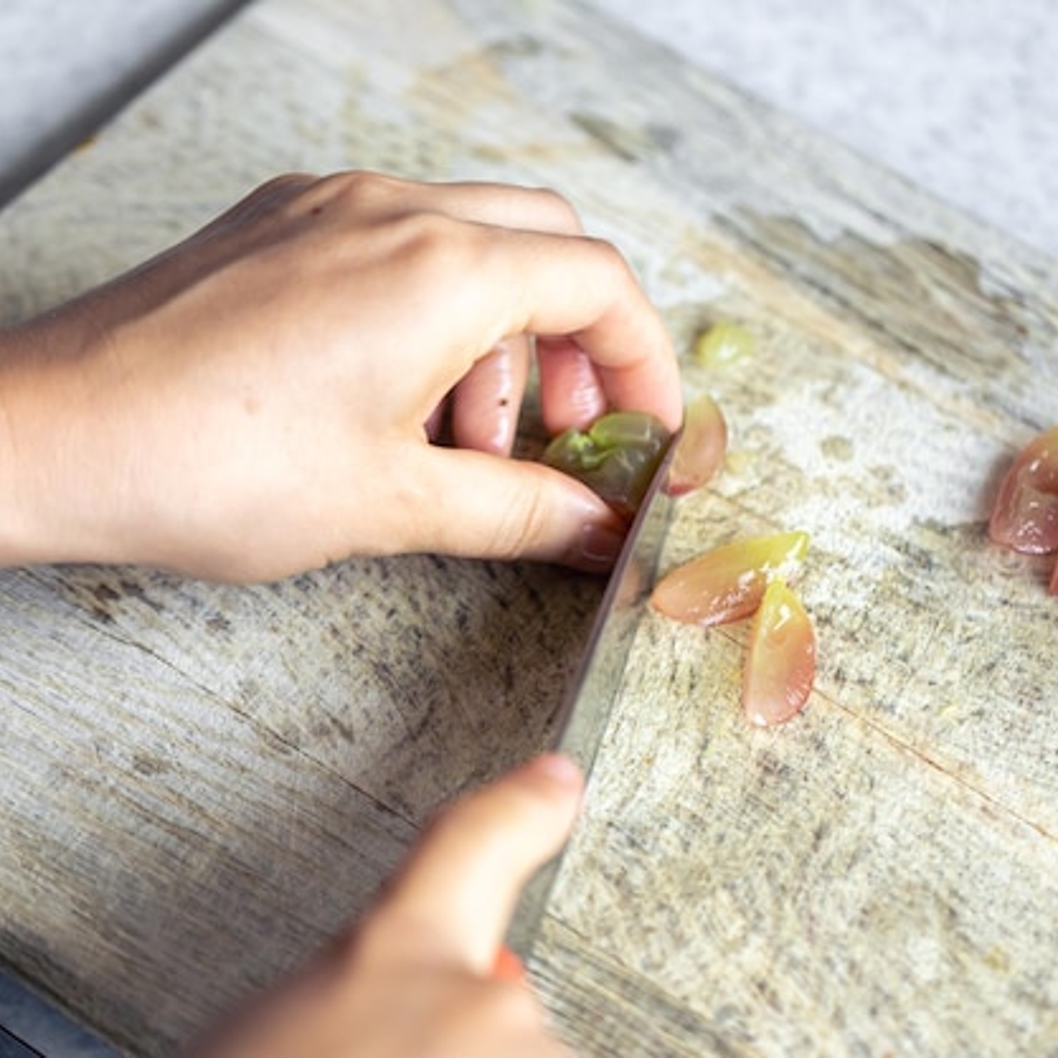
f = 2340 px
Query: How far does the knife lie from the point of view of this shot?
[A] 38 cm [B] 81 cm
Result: A
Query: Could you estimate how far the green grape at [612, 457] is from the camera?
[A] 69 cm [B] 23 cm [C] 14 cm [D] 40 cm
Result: D
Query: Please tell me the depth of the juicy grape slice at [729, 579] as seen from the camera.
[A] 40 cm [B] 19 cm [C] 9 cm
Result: A
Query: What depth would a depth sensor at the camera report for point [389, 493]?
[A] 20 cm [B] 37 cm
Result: B
